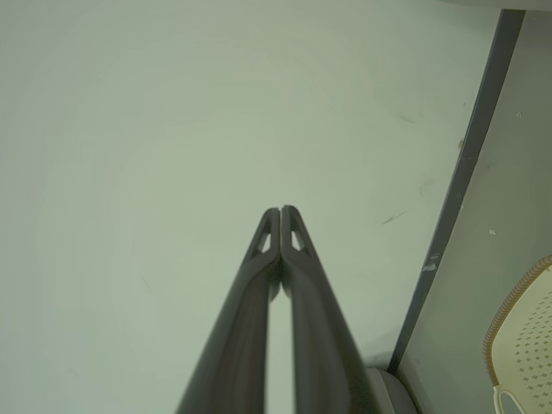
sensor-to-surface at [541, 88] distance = 0.449 m.
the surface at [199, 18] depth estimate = 0.403 m.
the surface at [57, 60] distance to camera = 0.405 m.
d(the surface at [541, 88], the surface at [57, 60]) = 0.756 m.
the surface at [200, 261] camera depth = 0.703 m.
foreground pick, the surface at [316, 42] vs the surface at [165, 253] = The surface at [316, 42].
